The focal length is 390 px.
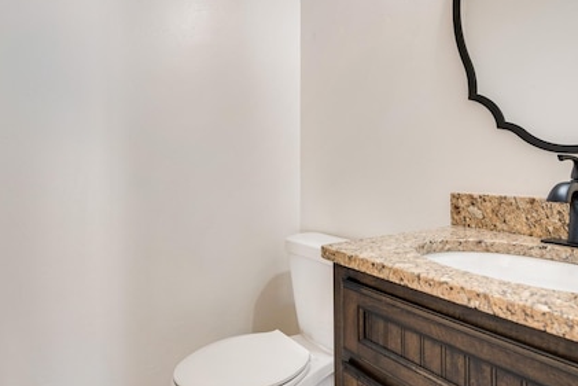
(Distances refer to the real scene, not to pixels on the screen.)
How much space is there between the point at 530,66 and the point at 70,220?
154 centimetres

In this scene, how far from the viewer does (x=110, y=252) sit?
4.72 feet

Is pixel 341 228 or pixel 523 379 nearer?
pixel 523 379

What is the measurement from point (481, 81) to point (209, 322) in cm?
138

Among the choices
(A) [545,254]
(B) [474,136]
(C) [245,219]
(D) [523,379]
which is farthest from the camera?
(C) [245,219]

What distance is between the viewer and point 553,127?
42.8 inches

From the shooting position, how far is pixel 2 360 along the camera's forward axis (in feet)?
4.14

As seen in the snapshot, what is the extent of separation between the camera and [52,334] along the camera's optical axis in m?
1.34

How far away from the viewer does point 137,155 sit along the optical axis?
1.47 meters

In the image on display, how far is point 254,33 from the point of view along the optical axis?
5.70 feet

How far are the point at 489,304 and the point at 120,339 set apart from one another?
52.4 inches

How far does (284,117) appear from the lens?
6.12 ft

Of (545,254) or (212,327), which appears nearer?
(545,254)

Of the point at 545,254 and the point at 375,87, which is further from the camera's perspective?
the point at 375,87

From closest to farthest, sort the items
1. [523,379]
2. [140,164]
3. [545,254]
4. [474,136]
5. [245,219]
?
[523,379]
[545,254]
[474,136]
[140,164]
[245,219]

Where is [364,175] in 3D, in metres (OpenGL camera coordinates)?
(0.30, 0.08, -1.60)

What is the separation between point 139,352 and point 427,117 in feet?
4.56

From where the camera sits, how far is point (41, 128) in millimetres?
1273

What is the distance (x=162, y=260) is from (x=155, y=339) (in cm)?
31

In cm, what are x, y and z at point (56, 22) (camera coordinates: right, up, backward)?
(-81, 60, -127)

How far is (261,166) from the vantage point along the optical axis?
181 centimetres

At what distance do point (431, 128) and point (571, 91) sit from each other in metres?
0.40

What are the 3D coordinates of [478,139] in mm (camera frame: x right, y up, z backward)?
(581, 171, -1242)
